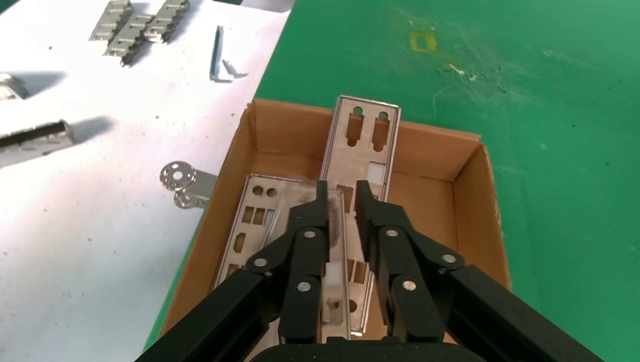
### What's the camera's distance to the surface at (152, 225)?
The depth is 13.0 inches.

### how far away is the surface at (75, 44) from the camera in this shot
It's 19.1 inches away.

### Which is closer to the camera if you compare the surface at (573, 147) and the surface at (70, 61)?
The surface at (573, 147) is the nearer one.

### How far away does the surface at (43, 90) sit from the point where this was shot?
Looks like 16.9 inches.

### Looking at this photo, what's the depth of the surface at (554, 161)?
Its depth is about 12.2 inches.

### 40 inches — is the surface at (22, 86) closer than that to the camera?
Yep.

